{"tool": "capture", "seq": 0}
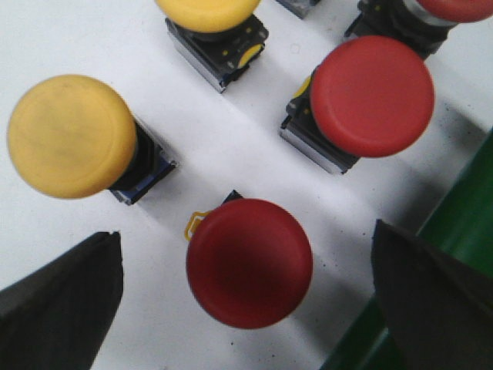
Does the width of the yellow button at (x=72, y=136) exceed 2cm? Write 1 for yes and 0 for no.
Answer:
1
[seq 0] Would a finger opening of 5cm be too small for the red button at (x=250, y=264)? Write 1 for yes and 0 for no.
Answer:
0
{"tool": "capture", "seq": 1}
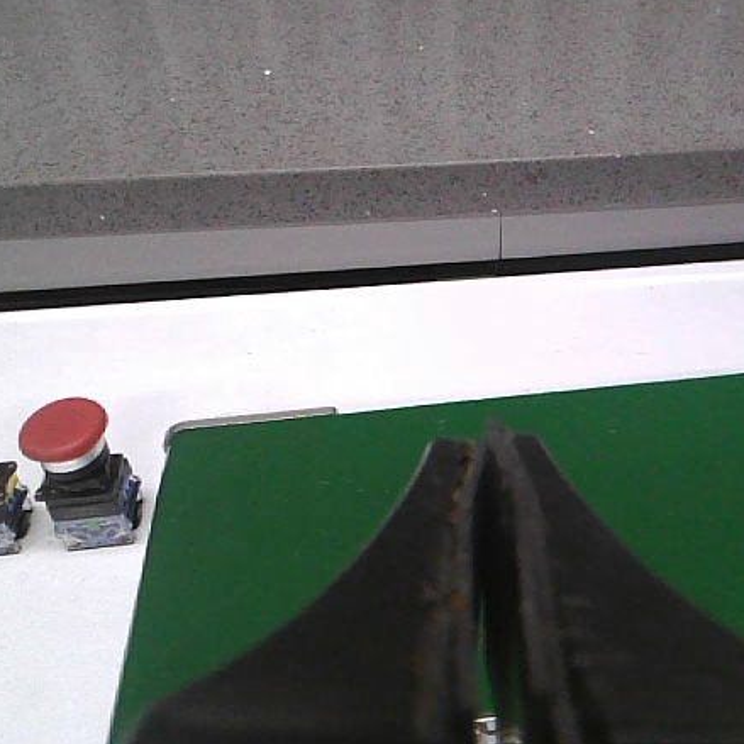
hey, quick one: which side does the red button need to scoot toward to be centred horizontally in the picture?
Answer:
Right
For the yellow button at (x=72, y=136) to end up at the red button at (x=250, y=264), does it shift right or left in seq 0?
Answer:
Right
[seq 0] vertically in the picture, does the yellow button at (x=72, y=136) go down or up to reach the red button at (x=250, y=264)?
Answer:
Down
